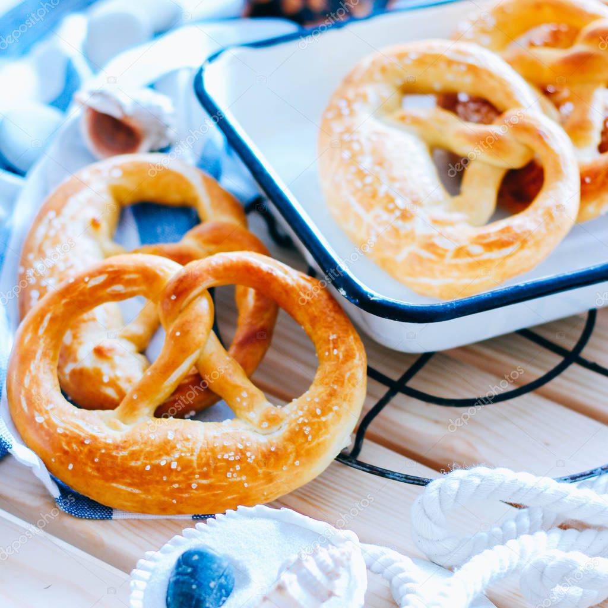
| length estimate for the pretzel on cloth at x=175, y=444 | 5.0 inches |
| Euclidean the conch shell at x=125, y=120–the pretzel on cloth at x=175, y=444 | 6.6 inches |
| physical length of the conch shell at x=125, y=120 | 1.6 inches |
